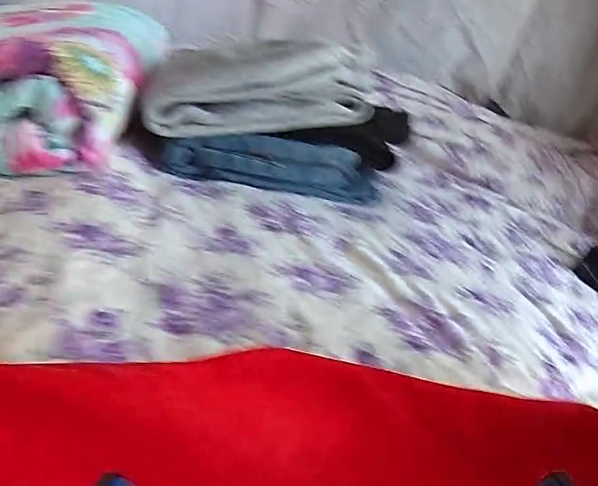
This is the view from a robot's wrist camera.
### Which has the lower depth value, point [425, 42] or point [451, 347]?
I'd say point [451, 347].

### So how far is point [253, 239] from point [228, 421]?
The distance is about 8.4 inches.

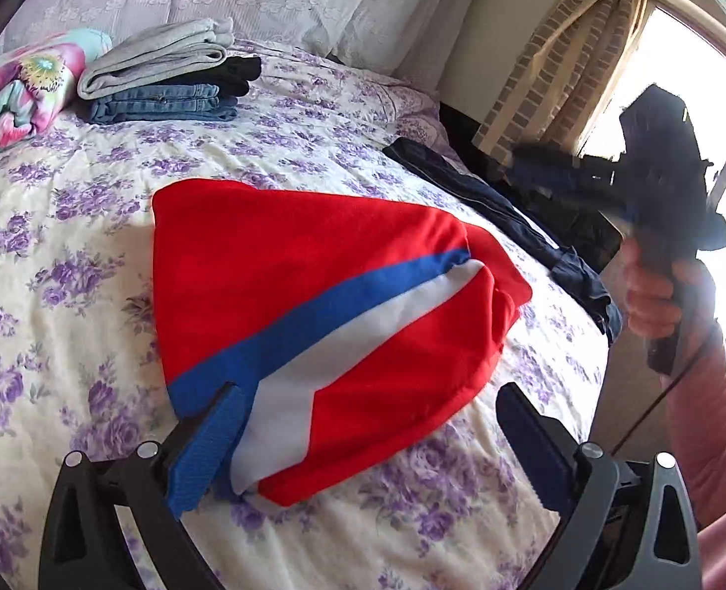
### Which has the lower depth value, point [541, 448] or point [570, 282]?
I'd say point [541, 448].

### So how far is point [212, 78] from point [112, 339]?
The distance is about 16.5 inches.

